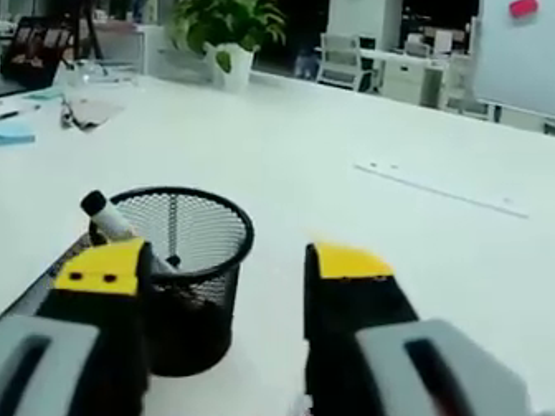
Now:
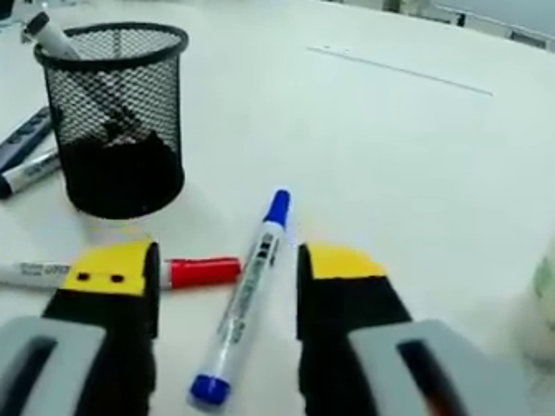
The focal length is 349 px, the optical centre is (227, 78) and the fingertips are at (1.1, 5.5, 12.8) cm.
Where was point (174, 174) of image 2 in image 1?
[221, 338]
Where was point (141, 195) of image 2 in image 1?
[182, 356]
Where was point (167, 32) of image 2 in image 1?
[227, 207]
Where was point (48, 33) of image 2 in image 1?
[105, 216]
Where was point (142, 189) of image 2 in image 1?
[184, 350]
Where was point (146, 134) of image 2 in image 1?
[198, 304]
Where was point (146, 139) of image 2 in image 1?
[198, 309]
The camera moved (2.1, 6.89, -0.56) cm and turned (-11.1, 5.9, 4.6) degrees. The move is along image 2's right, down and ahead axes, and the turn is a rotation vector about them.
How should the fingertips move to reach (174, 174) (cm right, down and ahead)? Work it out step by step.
Match in image 1: (221, 338)
Lens distortion: too large to triangulate
Depth by eye ≈ 20.4 cm
Right of the camera ≈ -3.2 cm
Down from the camera ≈ 5.8 cm
From the fingertips = (right, down, depth) - fingertips = (-3.2, 5.8, 20.4) - (1.1, 5.5, 12.8) = (-4.3, 0.3, 7.6) cm
Would the fingertips close on that exact spot? no
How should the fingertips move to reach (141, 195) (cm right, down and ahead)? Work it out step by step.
Match in image 1: (182, 356)
Lens distortion: too large to triangulate
Depth by eye ≈ 18.6 cm
Right of the camera ≈ -4.9 cm
Down from the camera ≈ 6.7 cm
From the fingertips = (right, down, depth) - fingertips = (-4.9, 6.7, 18.6) - (1.1, 5.5, 12.8) = (-6.0, 1.2, 5.8) cm
Would the fingertips close on that exact spot? no
